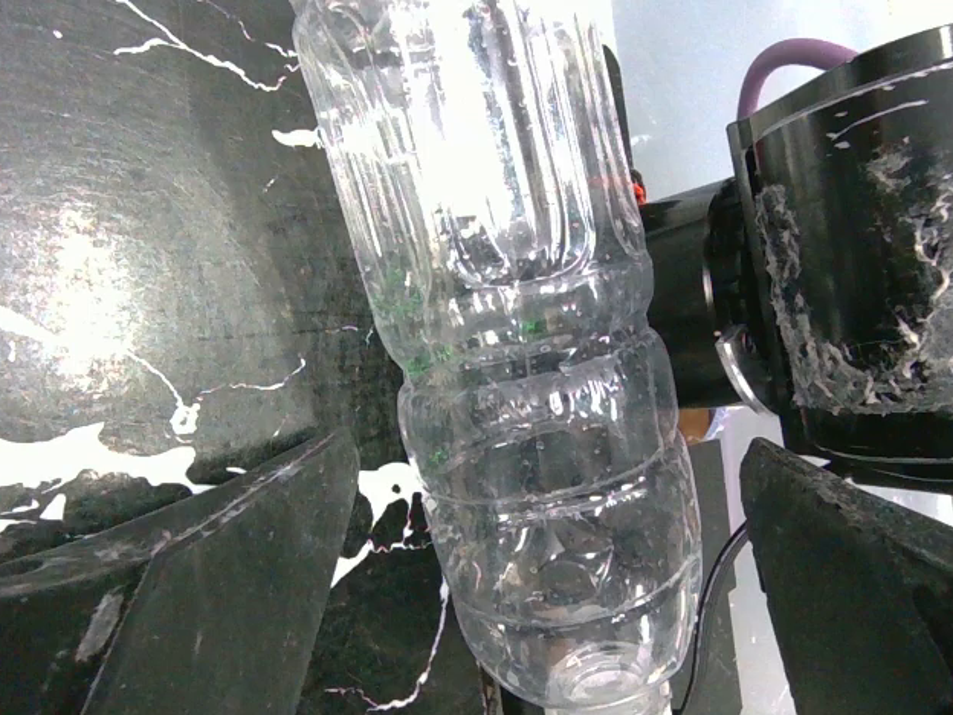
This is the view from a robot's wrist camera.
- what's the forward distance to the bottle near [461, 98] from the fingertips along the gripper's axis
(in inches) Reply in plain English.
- About 1 inch along the axis.
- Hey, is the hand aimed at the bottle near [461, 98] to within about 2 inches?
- no
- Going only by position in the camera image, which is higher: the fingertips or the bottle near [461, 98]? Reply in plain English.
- The bottle near [461, 98] is higher in the camera image.
